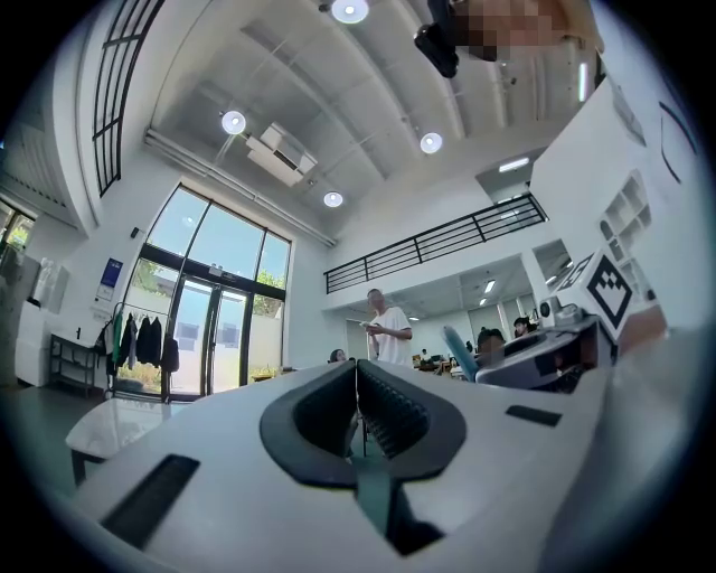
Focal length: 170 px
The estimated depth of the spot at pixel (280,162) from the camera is 10.6 ft.
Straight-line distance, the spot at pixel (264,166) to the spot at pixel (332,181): 7.0 ft.
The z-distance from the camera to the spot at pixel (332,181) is 15.6 ft.
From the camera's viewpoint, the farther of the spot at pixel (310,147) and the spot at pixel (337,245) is the spot at pixel (337,245).
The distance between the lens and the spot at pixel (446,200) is 12.4 ft.
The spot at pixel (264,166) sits 10.6 ft from the camera.
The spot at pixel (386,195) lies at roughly 16.1 ft from the camera.
